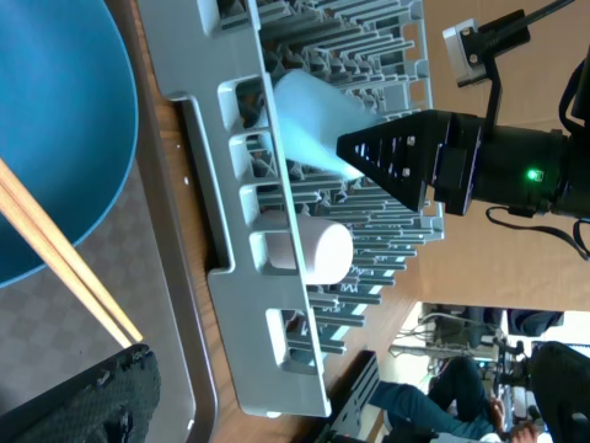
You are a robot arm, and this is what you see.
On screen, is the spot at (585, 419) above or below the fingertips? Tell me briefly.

In the frame, the spot at (585, 419) is below the fingertips.

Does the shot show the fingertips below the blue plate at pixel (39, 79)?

Yes.

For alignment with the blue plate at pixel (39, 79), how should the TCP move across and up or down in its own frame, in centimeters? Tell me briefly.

It's 17.9 cm to the left and 4.5 cm up.

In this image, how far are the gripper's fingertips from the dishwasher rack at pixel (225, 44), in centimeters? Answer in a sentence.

The distance separating the dishwasher rack from the fingertips is 26.5 cm.

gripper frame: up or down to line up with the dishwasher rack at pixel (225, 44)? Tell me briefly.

Move the gripper up.

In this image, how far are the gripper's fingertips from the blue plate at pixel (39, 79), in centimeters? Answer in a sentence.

The distance separating the blue plate from the fingertips is 25.6 cm.

